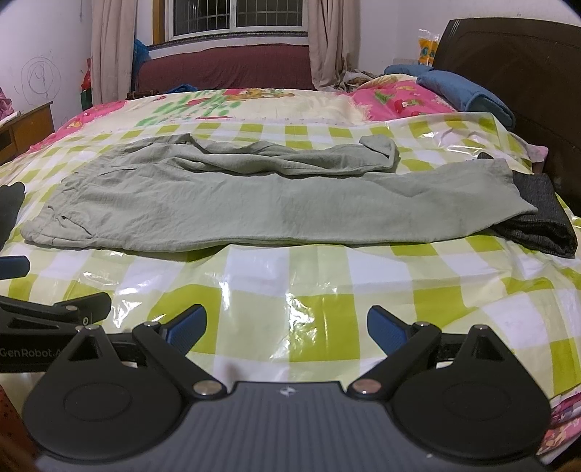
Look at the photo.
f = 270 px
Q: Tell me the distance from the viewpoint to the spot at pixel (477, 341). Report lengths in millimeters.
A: It's about 71 mm away.
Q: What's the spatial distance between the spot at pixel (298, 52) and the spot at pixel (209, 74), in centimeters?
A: Straight line: 74.9 cm.
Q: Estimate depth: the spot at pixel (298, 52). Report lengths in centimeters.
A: Somewhere near 177.8 cm.
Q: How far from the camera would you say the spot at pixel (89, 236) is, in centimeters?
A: About 26.1 cm.
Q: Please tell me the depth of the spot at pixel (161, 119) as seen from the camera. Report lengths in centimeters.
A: 71.0 cm from the camera.
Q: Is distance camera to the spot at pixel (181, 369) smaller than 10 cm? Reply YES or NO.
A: YES
